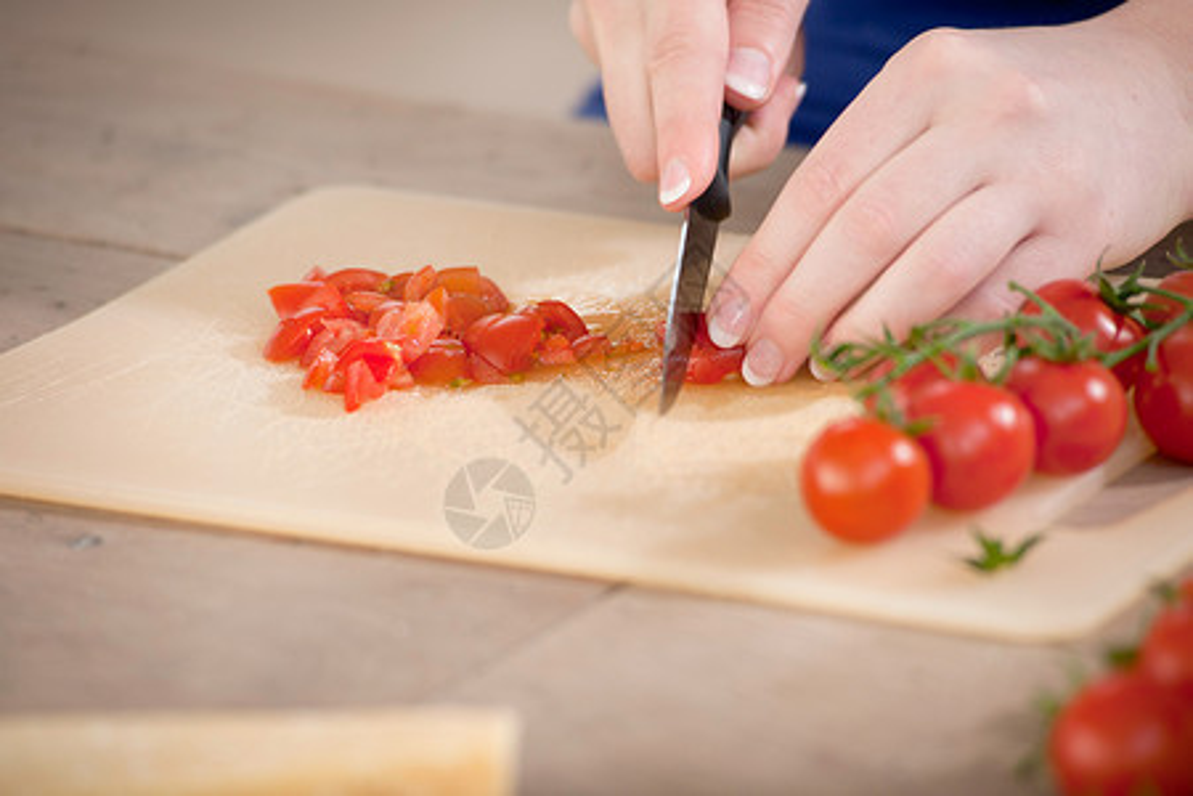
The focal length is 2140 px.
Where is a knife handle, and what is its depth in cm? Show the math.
Position in the image: (722, 171)
Edges: (711, 218), (733, 110)
Span in the image = √((733 - 711)² + (218 - 110)²) = 110 px
Actual span ≈ 3.1 cm
Depth = focal length × actual span / span in the image = 2140 × 3.1 / 110 = 60.3 cm
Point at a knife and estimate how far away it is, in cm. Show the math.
Position in the image: (695, 266)
Edges: (661, 412), (730, 107)
Span in the image = √((730 - 661)² + (412 - 107)²) = 313 px
Actual span ≈ 8.5 cm
Depth = focal length × actual span / span in the image = 2140 × 8.5 / 313 = 58.1 cm
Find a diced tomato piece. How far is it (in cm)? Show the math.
Position in the image: (306, 298)
Edges: (271, 298), (343, 298)
Span in the image = 343 - 271 = 72 px
Actual span ≈ 2.0 cm
Depth = focal length × actual span / span in the image = 2140 × 2.0 / 72 = 59.4 cm
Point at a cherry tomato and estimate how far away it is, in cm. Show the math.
Position in the image: (865, 478)
Edges: (801, 465), (929, 494)
Span in the image = √((929 - 801)² + (494 - 465)²) = 131 px
Actual span ≈ 2.9 cm
Depth = focal length × actual span / span in the image = 2140 × 2.9 / 131 = 47.4 cm
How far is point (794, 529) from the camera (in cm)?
50.2
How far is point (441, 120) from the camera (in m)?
0.808
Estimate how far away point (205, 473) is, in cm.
53.0
